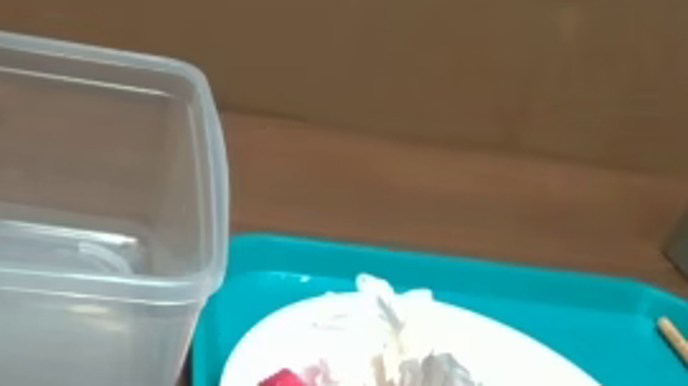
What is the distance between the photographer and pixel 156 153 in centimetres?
39.2

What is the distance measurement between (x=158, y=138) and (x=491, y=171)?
0.322 meters

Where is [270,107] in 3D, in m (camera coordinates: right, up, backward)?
(-0.058, 0.064, -0.630)

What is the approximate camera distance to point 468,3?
618 millimetres

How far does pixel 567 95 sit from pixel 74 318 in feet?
1.691

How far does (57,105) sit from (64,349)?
0.568 ft

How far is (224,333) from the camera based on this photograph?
38.4cm

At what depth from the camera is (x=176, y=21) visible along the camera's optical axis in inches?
23.09

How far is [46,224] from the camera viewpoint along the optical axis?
407mm

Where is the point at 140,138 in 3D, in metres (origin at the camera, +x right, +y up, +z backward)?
(-0.098, 0.026, -0.389)

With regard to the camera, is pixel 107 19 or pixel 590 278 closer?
pixel 590 278

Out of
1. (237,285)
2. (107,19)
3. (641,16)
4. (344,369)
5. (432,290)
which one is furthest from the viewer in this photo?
(641,16)

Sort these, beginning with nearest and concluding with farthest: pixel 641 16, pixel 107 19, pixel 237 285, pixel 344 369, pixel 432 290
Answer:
1. pixel 344 369
2. pixel 237 285
3. pixel 432 290
4. pixel 107 19
5. pixel 641 16

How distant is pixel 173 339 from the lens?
24.4 centimetres

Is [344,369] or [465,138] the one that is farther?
[465,138]

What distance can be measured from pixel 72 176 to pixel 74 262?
43 mm

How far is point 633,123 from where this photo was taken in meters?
0.690

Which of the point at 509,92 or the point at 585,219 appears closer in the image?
the point at 585,219

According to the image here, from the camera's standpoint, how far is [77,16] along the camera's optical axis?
573 mm

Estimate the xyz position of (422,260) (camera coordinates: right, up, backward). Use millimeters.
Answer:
(42, -38, -466)

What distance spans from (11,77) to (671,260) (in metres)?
0.445

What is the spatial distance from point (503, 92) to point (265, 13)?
19.5 centimetres

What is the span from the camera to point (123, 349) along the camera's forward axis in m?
0.240
